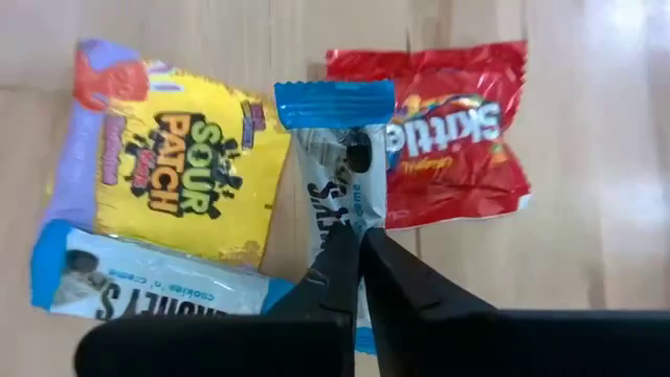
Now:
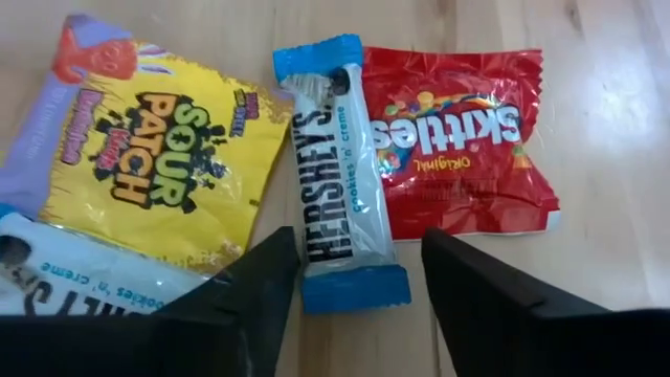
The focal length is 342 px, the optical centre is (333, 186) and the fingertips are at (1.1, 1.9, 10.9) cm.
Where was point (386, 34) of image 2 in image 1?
[379, 24]
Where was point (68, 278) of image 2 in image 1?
[130, 279]
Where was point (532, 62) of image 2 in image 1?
[516, 52]
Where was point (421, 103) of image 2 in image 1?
[409, 107]
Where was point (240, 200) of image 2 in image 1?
[256, 206]
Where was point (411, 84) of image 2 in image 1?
[400, 86]
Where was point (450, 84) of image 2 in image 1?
[437, 84]
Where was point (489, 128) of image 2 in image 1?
[470, 128]
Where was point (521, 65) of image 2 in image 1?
[506, 57]
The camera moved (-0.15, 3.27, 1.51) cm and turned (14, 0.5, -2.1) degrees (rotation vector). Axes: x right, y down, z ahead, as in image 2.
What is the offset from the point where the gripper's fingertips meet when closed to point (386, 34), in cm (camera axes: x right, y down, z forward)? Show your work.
Same point in image 1: (379, 24)
Lens distortion: small
With the camera's turn undone = (379, 24) rotated by (-14, -0.5, 2.1) degrees = (376, 119)
Parallax in y = 119 - 34 = 85 px
Pixels from centre = 119 - 186 = -67 px
Depth = (focal length · move down - pixels from centre · move ahead) / parallax = (342 · 3.27 - (-67) · 1.51) / 85 = (1118.34 - (-101.17)) / 85 = 1219.51 / 85 = 14.3 cm
Right of the camera = (x - centre x) · depth / focal length = (386 - 333) · 14.3 / 342 = 2.2 cm
Down from the camera = (y - centre y) · depth / focal length = (34 - 186) · 14.3 / 342 = -6.4 cm
Offset = (right, down, depth) - fingertips = (2.2, -6.4, 14.3) - (1.1, 1.9, 10.9) = (1.1, -8.3, 3.4) cm
Between the fingers? no
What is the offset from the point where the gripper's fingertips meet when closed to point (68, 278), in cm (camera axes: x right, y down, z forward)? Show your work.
Same point in image 1: (130, 279)
Lens distortion: small
With the camera's turn undone = (130, 279) rotated by (-14, -0.5, 2.1) degrees = (99, 369)
Parallax in y = 369 - 278 = 91 px
Pixels from centre = 369 - 186 = 183 px
Depth = (focal length · move down - pixels from centre · move ahead) / parallax = (342 · 3.27 - 183 · 1.51) / 91 = (1118.34 - 276.33) / 91 = 842.01 / 91 = 9.3 cm
Right of the camera = (x - centre x) · depth / focal length = (68 - 333) · 9.3 / 342 = -7.2 cm
Down from the camera = (y - centre y) · depth / focal length = (278 - 186) · 9.3 / 342 = 2.5 cm
Offset = (right, down, depth) - fingertips = (-7.2, 2.5, 9.3) - (1.1, 1.9, 10.9) = (-8.3, 0.6, -1.6) cm
Between the fingers? no
